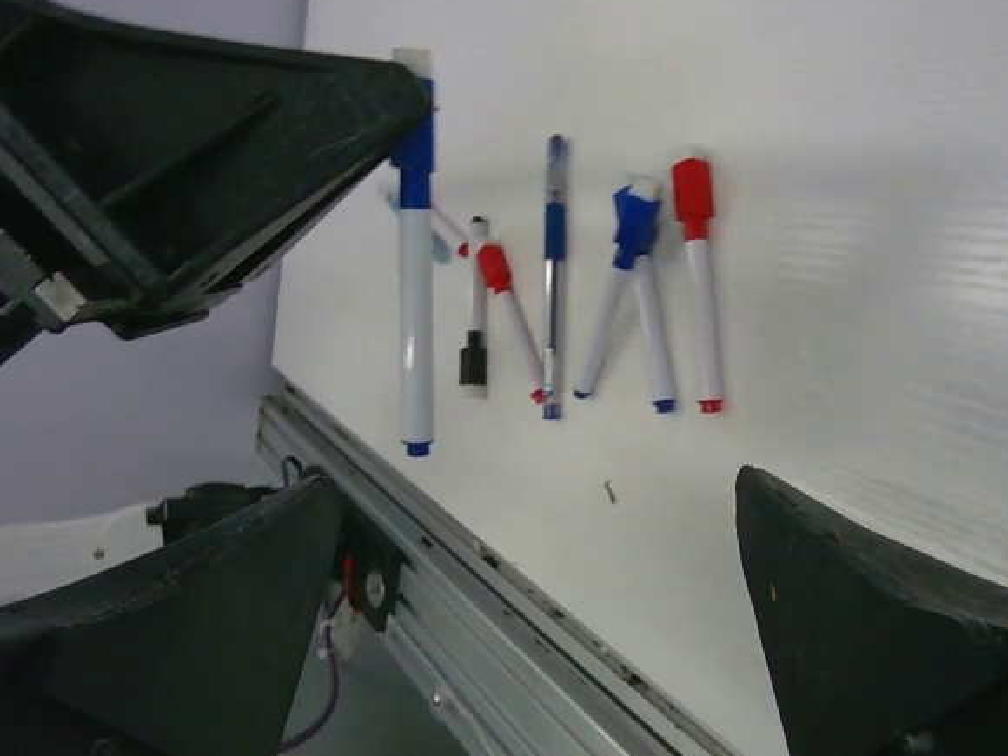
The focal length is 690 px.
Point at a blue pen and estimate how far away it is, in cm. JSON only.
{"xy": [558, 148], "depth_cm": 35.8}
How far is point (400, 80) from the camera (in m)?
0.17
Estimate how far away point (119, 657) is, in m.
0.07
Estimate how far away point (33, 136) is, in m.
0.15
